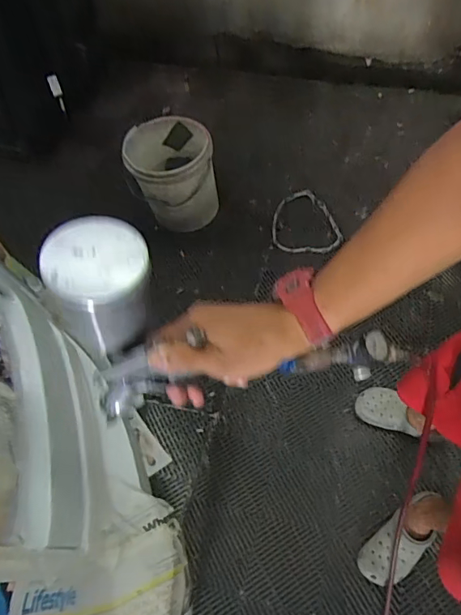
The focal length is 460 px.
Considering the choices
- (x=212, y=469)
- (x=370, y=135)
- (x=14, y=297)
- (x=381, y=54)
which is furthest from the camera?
(x=381, y=54)

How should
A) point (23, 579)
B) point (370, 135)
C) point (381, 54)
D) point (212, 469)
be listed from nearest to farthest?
point (23, 579) → point (212, 469) → point (370, 135) → point (381, 54)

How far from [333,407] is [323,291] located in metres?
1.049

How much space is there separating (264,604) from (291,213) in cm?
129.9

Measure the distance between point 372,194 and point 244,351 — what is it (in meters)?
1.540

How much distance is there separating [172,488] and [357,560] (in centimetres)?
54.9

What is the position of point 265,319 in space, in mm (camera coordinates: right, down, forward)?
(33, 11, 413)

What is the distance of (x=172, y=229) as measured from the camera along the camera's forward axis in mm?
1784

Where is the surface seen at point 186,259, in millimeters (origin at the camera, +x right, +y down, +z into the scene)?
(-151, -172, 1691)

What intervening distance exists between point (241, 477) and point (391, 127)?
63.45 inches

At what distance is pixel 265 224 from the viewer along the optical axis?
1745 mm

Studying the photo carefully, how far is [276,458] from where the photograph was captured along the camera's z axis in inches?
52.99

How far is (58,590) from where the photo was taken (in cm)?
47.7

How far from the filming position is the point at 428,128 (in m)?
1.933

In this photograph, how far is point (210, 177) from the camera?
5.322ft

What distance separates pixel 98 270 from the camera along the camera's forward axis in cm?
36.3

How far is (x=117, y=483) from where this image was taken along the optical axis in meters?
0.666

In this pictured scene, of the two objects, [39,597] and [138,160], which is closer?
[39,597]

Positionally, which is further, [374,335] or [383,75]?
[383,75]

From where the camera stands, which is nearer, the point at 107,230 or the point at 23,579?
the point at 107,230

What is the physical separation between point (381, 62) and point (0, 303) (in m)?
2.302

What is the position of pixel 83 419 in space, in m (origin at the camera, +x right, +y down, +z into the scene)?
(-0.200, 0.154, 0.651)

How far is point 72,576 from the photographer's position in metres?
0.514
